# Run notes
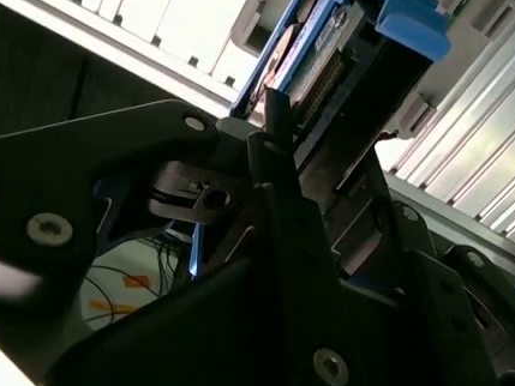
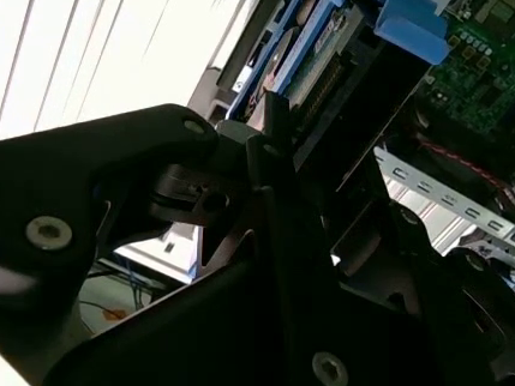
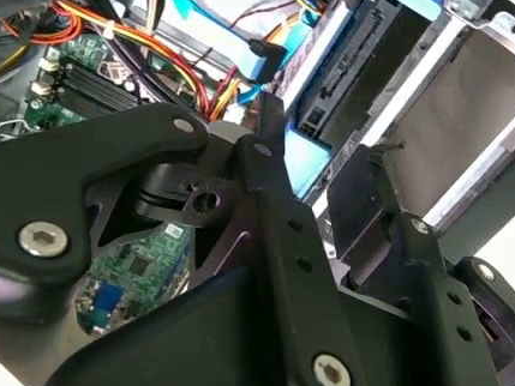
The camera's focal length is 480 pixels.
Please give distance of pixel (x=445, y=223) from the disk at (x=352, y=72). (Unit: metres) 0.075 m.
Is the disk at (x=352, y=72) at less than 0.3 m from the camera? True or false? True.
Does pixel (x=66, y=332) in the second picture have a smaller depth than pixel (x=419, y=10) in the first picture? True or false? True.
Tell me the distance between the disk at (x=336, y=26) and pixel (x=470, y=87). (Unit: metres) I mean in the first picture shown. 0.354 m.
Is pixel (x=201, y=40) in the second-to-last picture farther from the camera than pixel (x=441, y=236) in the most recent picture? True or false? True.
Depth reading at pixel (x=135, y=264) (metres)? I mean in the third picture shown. 0.434 m.
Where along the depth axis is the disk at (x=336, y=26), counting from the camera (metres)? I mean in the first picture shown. 0.148 m.
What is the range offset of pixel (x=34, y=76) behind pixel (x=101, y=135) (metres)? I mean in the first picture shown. 1.272 m.
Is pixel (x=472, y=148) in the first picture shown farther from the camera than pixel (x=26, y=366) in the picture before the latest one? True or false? True.
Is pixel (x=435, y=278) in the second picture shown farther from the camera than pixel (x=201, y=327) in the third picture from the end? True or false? True.
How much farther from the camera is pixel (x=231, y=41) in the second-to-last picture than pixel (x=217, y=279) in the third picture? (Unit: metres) 0.381 m.
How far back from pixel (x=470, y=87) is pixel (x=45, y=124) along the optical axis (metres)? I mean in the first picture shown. 0.999 m.
